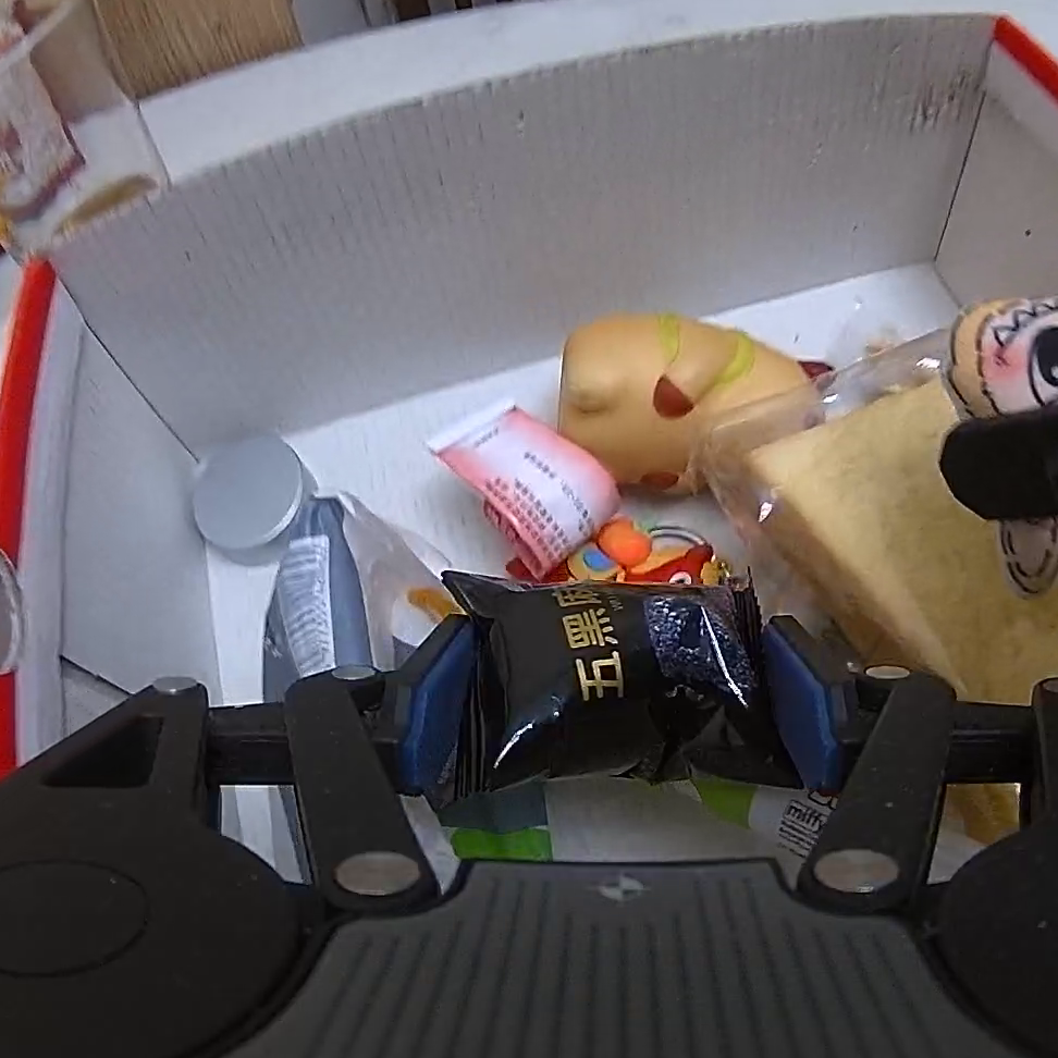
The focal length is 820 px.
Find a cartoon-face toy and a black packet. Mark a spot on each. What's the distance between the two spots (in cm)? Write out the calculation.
Cartoon-face toy: at (1022, 354), depth ~ 13.0 cm
Black packet: at (593, 677), depth ~ 13.2 cm
Difference across the image ~ 9.3 cm
Depth difference = 13.2 - 13.0 = 0.2 cm
Straight-line distance = sqrt(difference across the image**2 + depth difference**2) = sqrt(9.3**2 + 0.2**2) = 9.3 cm
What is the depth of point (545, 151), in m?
0.203
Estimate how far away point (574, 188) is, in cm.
21.5
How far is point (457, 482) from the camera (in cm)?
24.6
